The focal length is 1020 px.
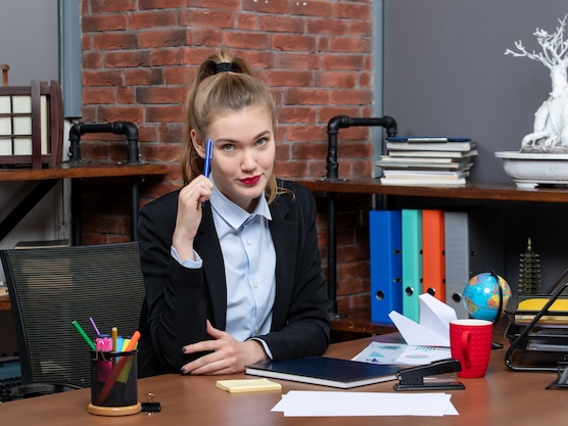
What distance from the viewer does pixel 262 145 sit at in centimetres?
217

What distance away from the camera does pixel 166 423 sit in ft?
5.30

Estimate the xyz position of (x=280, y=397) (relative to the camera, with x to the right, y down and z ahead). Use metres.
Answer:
(-0.01, 0.32, 1.78)

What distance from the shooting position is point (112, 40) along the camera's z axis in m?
3.65

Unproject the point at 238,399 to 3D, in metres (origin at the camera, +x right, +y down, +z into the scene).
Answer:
(-0.08, 0.32, 1.76)

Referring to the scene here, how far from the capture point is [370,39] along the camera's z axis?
13.0ft

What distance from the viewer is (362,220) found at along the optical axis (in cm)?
400

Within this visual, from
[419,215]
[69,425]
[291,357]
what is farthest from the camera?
[419,215]

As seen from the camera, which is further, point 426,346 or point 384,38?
point 384,38

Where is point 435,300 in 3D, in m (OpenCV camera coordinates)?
(0.33, 0.19, 2.21)

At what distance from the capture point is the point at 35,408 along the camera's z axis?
5.67 ft

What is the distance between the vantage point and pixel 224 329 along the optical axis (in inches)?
88.2

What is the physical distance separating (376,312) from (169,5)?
128 centimetres

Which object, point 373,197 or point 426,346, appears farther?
point 373,197

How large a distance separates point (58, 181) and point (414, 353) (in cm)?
205

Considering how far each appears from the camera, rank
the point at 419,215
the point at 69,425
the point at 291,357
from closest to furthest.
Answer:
1. the point at 69,425
2. the point at 291,357
3. the point at 419,215

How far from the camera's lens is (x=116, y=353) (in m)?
1.69

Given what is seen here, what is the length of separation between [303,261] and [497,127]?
151 cm

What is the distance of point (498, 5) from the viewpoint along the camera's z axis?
3.61 m

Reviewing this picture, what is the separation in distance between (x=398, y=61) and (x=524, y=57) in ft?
1.81

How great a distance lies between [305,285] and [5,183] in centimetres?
170

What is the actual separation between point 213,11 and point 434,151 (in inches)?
34.8
